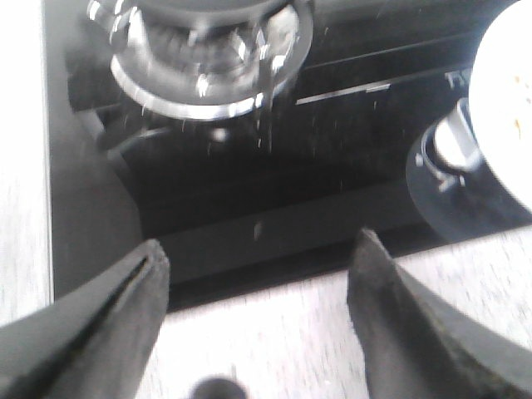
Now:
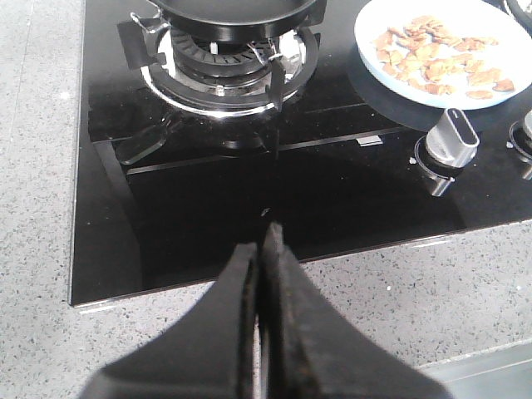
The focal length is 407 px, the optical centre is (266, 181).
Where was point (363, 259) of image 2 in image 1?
hidden
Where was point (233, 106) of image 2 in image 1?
[218, 101]
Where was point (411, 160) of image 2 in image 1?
[418, 157]
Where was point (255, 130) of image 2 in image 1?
[244, 128]
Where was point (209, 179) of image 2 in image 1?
[195, 190]
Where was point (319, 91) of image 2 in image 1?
[315, 77]
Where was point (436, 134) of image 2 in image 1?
[447, 130]
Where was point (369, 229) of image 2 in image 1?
hidden
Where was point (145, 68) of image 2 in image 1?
[114, 57]
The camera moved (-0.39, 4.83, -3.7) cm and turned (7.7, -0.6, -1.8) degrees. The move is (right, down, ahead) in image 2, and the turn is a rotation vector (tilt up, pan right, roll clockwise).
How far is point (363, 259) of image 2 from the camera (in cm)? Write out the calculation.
Match in image 1: hidden, so can't triangulate
Depth by eye ≈ 31.1 cm
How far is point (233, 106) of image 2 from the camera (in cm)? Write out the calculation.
Match in image 1: (218, 101)
Lens distortion: small
Corrected for the turn = (218, 101) rotated by (-7.7, 0.6, 1.8) degrees = (225, 155)
Disparity in y = 155 - 106 = 49 px
Pixels from centre = 155 - 181 = -26 px
Depth = (focal length · move down - pixels from centre · move ahead) / disparity = (407 · 4.83 - (-26) · (-3.7)) / 49 = (1965.81 - 96.2) / 49 = 1869.61 / 49 = 38.2 cm
